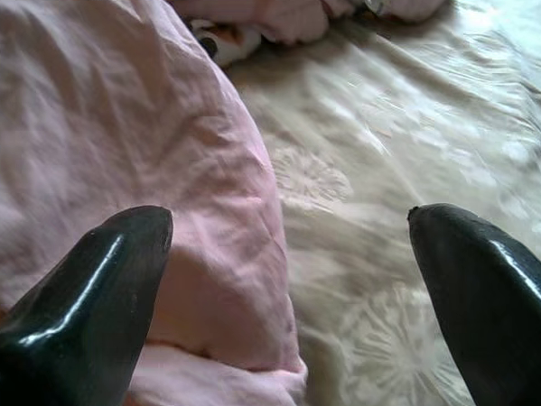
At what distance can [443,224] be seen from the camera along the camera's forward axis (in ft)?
0.277

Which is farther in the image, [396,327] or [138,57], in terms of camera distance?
[396,327]

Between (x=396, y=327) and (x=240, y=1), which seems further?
(x=240, y=1)

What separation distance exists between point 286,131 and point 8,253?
0.625ft

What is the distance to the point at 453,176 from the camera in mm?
271

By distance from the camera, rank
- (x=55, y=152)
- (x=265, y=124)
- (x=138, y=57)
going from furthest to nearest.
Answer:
(x=265, y=124)
(x=138, y=57)
(x=55, y=152)

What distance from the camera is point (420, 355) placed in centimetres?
18.1

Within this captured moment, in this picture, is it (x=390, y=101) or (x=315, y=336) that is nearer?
(x=315, y=336)

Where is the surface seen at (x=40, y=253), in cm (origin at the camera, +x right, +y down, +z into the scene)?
(-7.3, 1.6, 11.5)

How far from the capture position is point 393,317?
7.53 inches

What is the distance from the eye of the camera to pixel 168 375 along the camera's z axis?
0.386 feet

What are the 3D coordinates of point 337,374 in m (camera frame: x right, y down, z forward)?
(0.033, 0.085, 0.177)

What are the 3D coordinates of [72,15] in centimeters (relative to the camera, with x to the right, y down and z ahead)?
(-8.2, -7.7, 14.7)

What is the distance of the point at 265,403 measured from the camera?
0.407ft

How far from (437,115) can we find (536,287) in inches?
11.76

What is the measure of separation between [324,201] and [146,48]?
131mm

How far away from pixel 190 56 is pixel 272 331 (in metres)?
0.131

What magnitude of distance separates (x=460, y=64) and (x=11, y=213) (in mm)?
436

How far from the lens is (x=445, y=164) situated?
278 millimetres

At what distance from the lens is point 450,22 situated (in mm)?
467

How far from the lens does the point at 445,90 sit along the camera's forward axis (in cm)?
35.2

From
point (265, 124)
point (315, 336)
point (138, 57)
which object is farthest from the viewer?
point (265, 124)

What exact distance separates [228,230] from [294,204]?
82 mm
